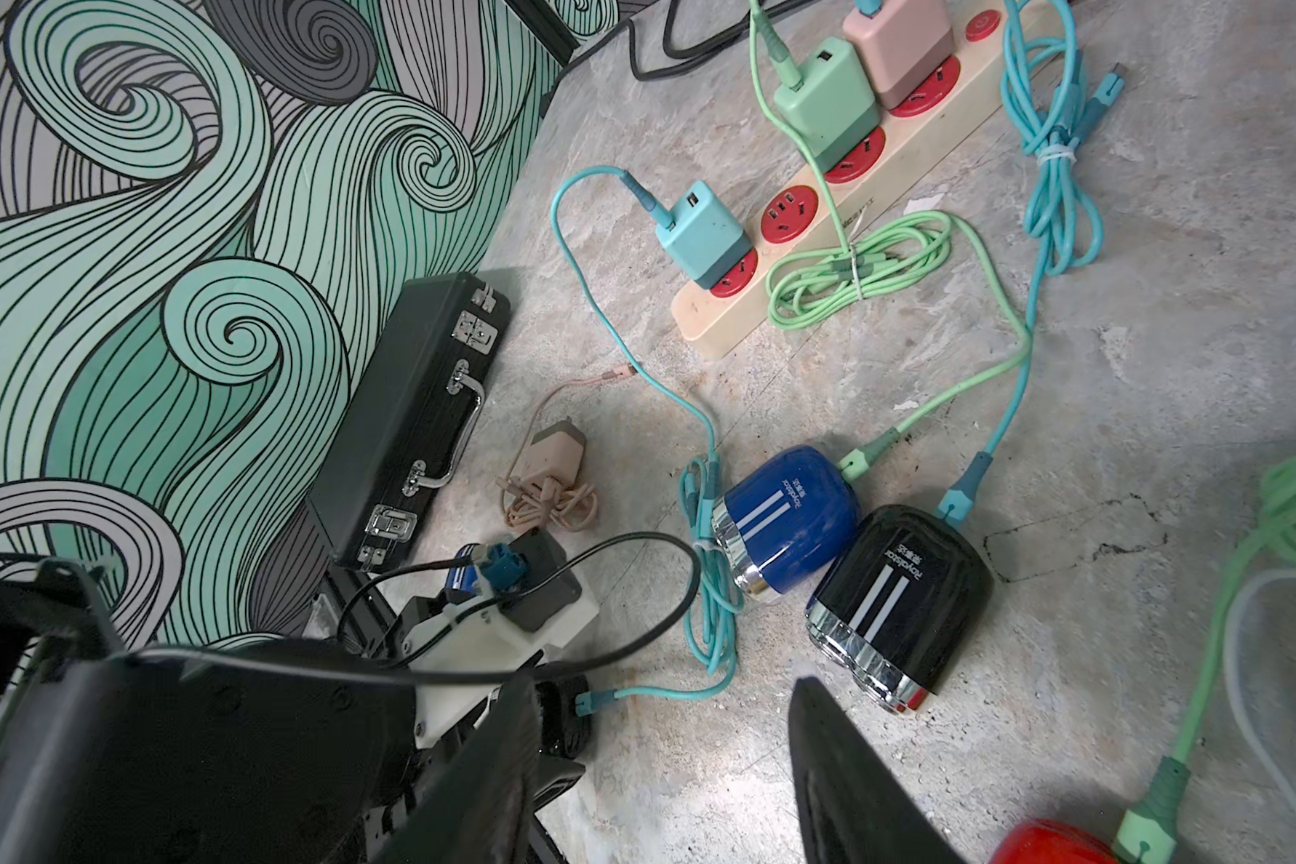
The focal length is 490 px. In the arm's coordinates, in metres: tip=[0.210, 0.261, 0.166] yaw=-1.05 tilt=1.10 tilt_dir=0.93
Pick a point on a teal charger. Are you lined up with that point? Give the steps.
Teal charger: pixel (704, 238)
Spot straight below the gripper: (876, 707)
Gap right in the picture ≈ -0.040 m
Gap up in the picture ≈ 0.227 m
Picture right, in the arm's axes = (cos(yaw), sin(yaw)) = (cos(-1.05), sin(-1.05)) = (0.498, -0.867)
Picture up, in the arm's axes = (-sin(yaw), cos(yaw)) = (0.867, 0.498)
Move = gap right * picture right + gap up * picture up = -0.040 * (0.498, -0.867) + 0.227 * (0.867, 0.498) = (0.177, 0.148) m
New position = tip + move = (0.210, 0.261) + (0.177, 0.148) = (0.387, 0.409) m
Distance to move = sqrt(0.177^2 + 0.148^2) = 0.231 m
Lined up (within 0.02 m)? 0.231 >= 0.02, so no
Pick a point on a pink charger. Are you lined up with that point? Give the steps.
Pink charger: pixel (898, 28)
Spot straight below the gripper: (876, 707)
Gap right in the picture ≈ 0.081 m
Gap up in the picture ≈ 0.275 m
Picture right, in the arm's axes = (cos(yaw), sin(yaw)) = (cos(-1.05), sin(-1.05)) = (0.498, -0.867)
Picture up, in the arm's axes = (-sin(yaw), cos(yaw)) = (0.867, 0.498)
Move = gap right * picture right + gap up * picture up = 0.081 * (0.498, -0.867) + 0.275 * (0.867, 0.498) = (0.279, 0.067) m
New position = tip + move = (0.210, 0.261) + (0.279, 0.067) = (0.489, 0.328) m
Distance to move = sqrt(0.279^2 + 0.067^2) = 0.287 m
Lined up (within 0.02 m)? 0.287 >= 0.02, so no
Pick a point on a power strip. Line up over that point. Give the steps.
Power strip: pixel (956, 98)
Spot straight below the gripper: (876, 707)
Gap right in the picture ≈ 0.095 m
Gap up in the picture ≈ 0.264 m
Picture right, in the arm's axes = (cos(yaw), sin(yaw)) = (cos(-1.05), sin(-1.05)) = (0.498, -0.867)
Picture up, in the arm's axes = (-sin(yaw), cos(yaw)) = (0.867, 0.498)
Move = gap right * picture right + gap up * picture up = 0.095 * (0.498, -0.867) + 0.264 * (0.867, 0.498) = (0.276, 0.049) m
New position = tip + move = (0.210, 0.261) + (0.276, 0.049) = (0.486, 0.310) m
Distance to move = sqrt(0.276^2 + 0.049^2) = 0.280 m
Lined up before the move (within 0.02 m)? 0.280 >= 0.02, so no
